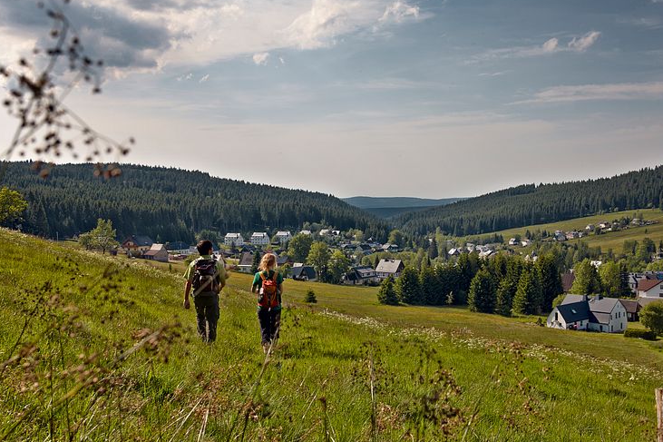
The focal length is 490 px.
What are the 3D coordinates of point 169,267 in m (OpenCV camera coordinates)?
(-10.64, 3.04, 32.39)

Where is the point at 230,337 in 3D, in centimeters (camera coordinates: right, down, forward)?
(-241, 278, 1185)

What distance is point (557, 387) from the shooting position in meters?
12.2

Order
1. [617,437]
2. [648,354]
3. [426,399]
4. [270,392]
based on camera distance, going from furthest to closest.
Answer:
[648,354] > [617,437] > [270,392] > [426,399]

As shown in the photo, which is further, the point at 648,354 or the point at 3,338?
the point at 648,354

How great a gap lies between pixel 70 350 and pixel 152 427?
3.07 m

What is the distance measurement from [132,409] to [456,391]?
2695 mm

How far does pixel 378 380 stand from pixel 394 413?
7.98 feet

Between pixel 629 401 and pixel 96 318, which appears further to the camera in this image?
pixel 629 401

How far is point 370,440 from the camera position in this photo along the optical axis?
4625mm

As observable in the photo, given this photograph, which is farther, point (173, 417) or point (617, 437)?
point (617, 437)

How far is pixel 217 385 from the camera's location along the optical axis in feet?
15.8

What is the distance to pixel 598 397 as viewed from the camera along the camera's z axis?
12.1 metres

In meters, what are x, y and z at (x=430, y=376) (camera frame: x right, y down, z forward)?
(1.92, 3.02, 9.63)

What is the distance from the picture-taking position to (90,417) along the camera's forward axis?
3676 mm

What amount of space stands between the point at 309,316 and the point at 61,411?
48.4ft

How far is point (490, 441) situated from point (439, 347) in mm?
10300

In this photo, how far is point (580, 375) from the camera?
14.8 m

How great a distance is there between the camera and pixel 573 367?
16.8 metres

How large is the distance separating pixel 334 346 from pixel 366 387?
511 cm

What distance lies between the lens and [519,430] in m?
6.58

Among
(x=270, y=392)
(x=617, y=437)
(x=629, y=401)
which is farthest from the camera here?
(x=629, y=401)

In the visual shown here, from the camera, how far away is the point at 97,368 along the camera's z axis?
2.38 m
